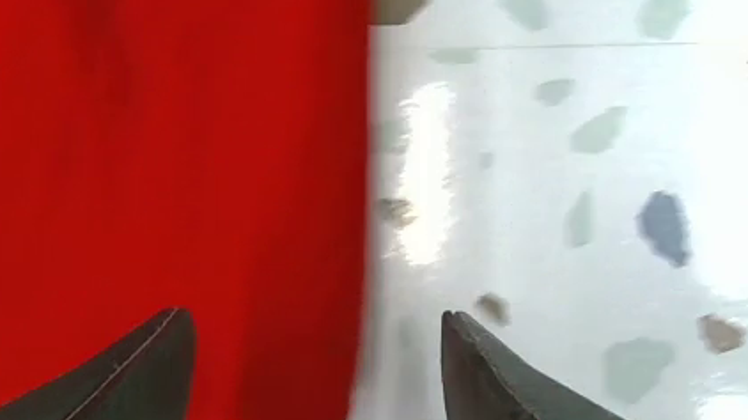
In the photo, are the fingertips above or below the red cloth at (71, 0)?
Below.
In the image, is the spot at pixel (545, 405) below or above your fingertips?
Below.
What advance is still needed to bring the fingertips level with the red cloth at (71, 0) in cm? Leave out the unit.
11.3
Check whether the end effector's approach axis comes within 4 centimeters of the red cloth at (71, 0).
No.
